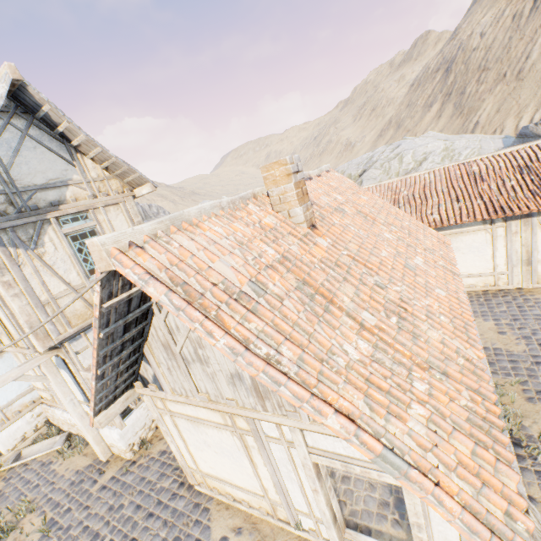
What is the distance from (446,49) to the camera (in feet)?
185

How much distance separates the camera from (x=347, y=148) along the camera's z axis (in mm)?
76188

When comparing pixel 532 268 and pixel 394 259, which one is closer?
pixel 394 259

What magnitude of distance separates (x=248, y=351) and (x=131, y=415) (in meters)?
7.86

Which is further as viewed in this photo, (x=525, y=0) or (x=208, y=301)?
(x=525, y=0)

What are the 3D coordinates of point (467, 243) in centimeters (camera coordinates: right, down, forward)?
(723, -98, 991)

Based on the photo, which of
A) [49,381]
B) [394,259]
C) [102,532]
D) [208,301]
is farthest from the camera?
[49,381]

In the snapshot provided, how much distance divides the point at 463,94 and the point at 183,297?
57.4m

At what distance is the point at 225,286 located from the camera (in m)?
2.80

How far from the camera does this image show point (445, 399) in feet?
9.23

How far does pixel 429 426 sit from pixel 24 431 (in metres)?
13.2

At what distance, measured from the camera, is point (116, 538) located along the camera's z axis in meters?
5.90

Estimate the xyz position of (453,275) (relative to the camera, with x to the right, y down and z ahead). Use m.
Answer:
(3.90, 0.12, 5.76)

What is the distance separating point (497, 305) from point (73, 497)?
14.0m

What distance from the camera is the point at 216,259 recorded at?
3.01 metres

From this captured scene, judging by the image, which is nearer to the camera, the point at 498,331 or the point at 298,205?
the point at 298,205

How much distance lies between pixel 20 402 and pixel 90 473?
4525 millimetres

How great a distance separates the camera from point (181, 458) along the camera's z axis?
611 centimetres

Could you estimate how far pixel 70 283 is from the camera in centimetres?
705

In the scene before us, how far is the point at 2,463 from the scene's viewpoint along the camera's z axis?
28.6 feet

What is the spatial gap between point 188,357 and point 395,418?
2982 millimetres

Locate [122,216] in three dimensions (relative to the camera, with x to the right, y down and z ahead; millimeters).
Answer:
(-4619, -1671, 8422)

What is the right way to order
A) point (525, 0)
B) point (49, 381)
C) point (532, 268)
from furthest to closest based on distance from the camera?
point (525, 0)
point (532, 268)
point (49, 381)
